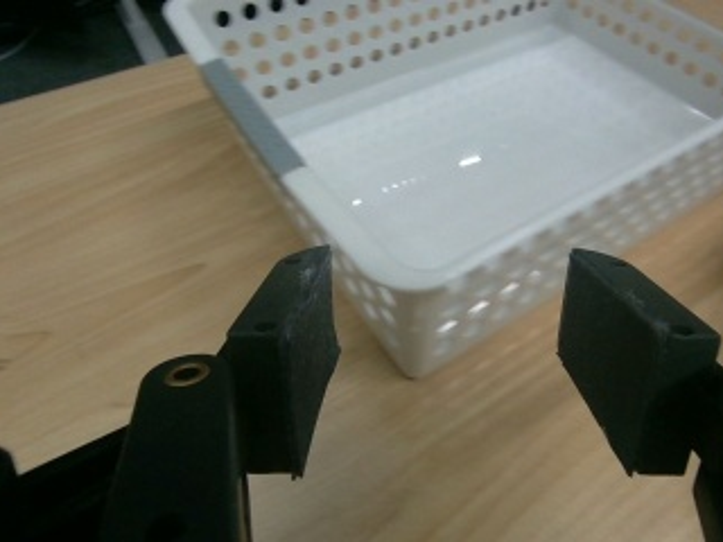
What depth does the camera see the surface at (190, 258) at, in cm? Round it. I'd say 25 centimetres.
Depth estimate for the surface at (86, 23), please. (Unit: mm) The camera is 1638 millimetres from the surface at (86, 23).
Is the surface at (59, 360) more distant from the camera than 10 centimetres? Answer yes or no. yes
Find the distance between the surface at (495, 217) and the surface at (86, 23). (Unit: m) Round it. I'd say 1.84 metres.
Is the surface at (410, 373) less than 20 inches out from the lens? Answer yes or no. yes
